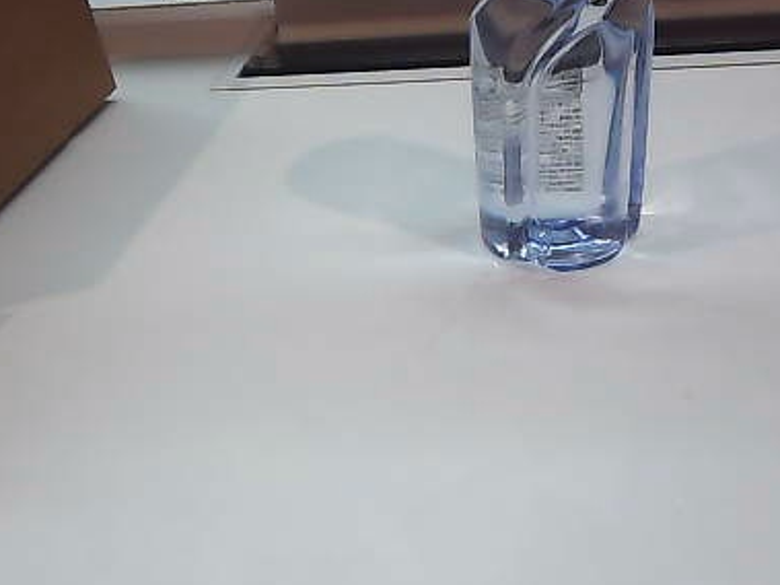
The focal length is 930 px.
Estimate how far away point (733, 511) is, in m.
0.253
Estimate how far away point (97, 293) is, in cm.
38.1
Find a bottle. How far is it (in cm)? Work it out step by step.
Position in the image: (556, 66)
Edges: (470, 55), (651, 55)
Size in pixels = 651 − 470 = 181 px
Actual size ≈ 6.1 cm
Depth = focal length × actual size / size in pixels = 930 × 6.1 / 181 = 31.3 cm
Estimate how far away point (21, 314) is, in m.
0.375
